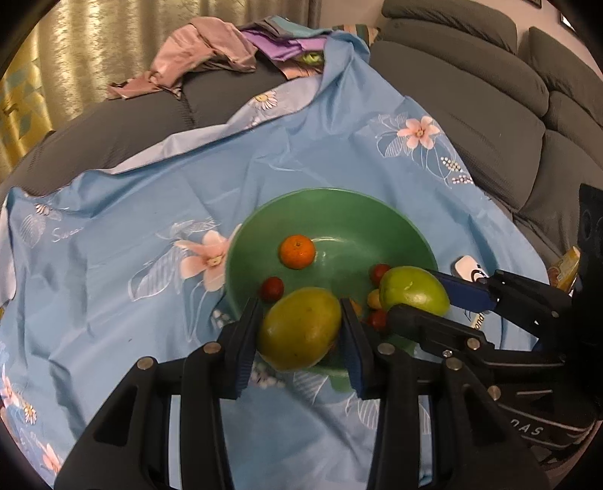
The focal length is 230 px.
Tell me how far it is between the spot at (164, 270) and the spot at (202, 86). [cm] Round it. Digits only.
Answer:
44
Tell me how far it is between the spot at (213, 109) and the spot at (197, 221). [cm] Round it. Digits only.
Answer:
31
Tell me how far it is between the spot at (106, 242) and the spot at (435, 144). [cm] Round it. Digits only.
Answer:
72
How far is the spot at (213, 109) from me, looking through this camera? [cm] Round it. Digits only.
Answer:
44
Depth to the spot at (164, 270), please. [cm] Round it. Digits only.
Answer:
25
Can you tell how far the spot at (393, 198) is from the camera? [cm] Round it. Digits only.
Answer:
39
